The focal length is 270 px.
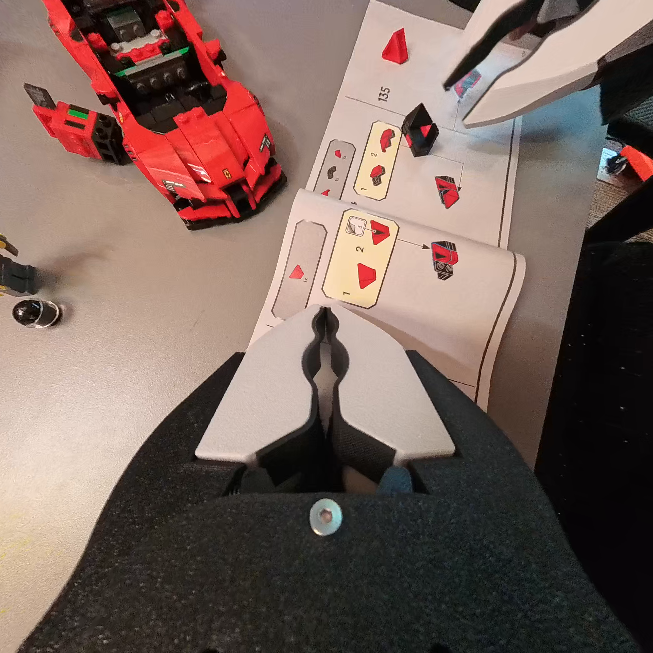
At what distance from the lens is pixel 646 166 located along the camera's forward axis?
998mm

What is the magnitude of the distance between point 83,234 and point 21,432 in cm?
10.2

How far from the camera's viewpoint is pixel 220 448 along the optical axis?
0.216 ft

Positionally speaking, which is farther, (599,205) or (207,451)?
(599,205)

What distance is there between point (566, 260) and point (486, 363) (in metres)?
0.091

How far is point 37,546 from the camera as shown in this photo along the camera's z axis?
118 mm

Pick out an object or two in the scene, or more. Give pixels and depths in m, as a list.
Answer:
- sub-assembly (420, 131): 0.172 m
- red car model (176, 123): 0.140 m
- red slope (395, 47): 0.185 m

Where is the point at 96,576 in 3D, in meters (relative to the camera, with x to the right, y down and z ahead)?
(-0.039, 0.042, 0.046)

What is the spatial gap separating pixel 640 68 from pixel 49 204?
1.008ft

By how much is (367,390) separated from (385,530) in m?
0.037

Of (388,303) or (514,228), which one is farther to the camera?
(514,228)

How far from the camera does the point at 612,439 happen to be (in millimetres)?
145

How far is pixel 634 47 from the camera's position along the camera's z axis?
115mm

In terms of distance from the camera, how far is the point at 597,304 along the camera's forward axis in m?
0.166

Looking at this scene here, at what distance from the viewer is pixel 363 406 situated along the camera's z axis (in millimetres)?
75

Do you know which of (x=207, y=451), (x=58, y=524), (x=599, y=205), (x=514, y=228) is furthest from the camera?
(x=599, y=205)

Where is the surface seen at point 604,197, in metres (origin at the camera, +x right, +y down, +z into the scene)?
(1.081, -0.501, 1.064)

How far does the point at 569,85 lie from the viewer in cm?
13.1
